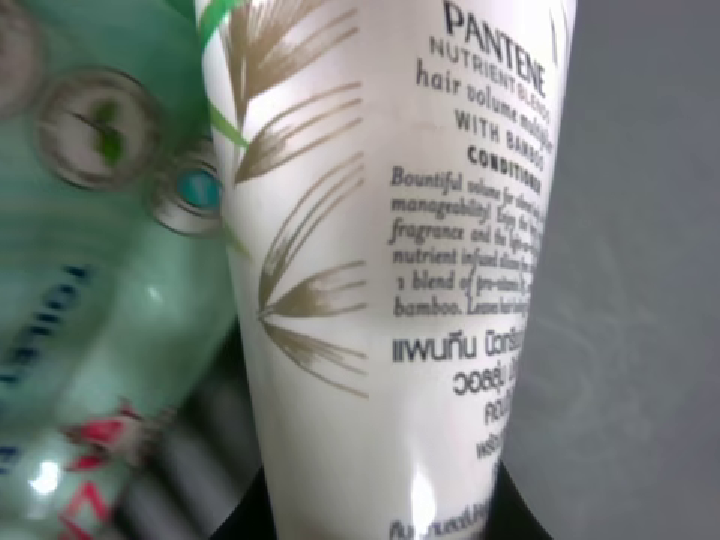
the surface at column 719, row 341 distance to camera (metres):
0.10
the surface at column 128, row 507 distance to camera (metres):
0.10
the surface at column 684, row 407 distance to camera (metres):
0.10
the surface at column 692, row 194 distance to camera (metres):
0.10
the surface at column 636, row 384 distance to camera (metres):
0.10
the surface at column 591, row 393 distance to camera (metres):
0.10
